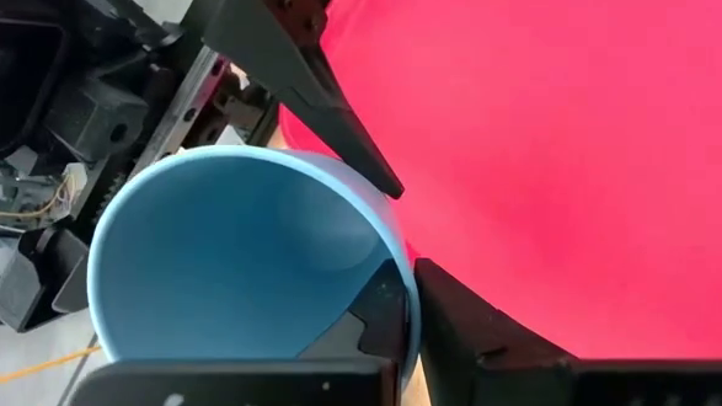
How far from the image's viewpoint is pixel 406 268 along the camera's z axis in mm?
86

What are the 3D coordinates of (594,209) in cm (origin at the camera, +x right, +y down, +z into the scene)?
(14.9, 0.4, 24.8)

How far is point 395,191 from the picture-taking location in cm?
13.9

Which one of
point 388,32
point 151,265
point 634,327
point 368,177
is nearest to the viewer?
point 151,265

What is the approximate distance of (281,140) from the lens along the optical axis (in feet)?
1.54

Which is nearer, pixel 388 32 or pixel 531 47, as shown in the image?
pixel 531 47

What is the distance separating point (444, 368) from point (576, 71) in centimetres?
26.2

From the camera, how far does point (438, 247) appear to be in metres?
0.32

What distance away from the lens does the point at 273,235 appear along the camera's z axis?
6.34 inches

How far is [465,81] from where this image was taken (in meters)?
0.33

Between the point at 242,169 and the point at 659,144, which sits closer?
the point at 242,169

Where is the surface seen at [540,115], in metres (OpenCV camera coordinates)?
(0.128, -0.063, 0.280)

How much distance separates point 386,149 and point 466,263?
0.13 m

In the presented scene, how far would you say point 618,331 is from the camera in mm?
229

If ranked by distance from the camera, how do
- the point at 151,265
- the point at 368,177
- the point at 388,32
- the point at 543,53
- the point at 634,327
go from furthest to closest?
the point at 388,32 → the point at 543,53 → the point at 634,327 → the point at 368,177 → the point at 151,265

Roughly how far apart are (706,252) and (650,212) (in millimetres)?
34

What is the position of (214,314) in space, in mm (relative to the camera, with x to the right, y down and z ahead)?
(-48, 36, 131)

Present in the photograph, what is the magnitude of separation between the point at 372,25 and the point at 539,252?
0.28 metres

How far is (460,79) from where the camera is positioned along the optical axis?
12.91 inches

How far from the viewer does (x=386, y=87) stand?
38.1 centimetres

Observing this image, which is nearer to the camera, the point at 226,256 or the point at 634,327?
the point at 226,256

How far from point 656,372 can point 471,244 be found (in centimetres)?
27.3

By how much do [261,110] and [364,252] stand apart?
1.092ft
